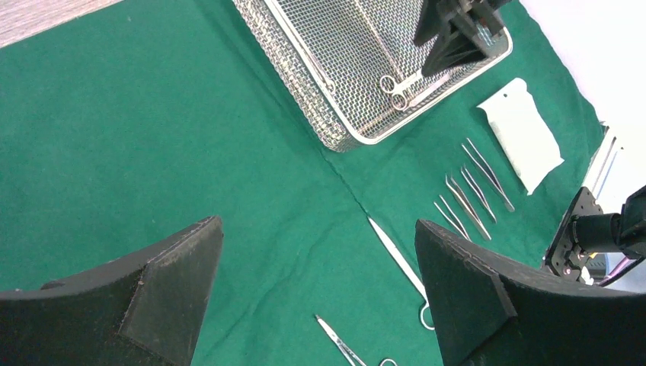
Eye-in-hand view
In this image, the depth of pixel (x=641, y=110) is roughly 66.1 cm.
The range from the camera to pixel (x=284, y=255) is 33.8 cm.
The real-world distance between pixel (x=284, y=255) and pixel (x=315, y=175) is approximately 9.4 cm.
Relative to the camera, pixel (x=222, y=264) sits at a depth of 30.9 cm.
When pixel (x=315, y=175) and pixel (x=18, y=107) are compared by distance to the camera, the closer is pixel (x=18, y=107).
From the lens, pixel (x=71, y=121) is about 28.0 cm away.
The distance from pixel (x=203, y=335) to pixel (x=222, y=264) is 6.3 cm.
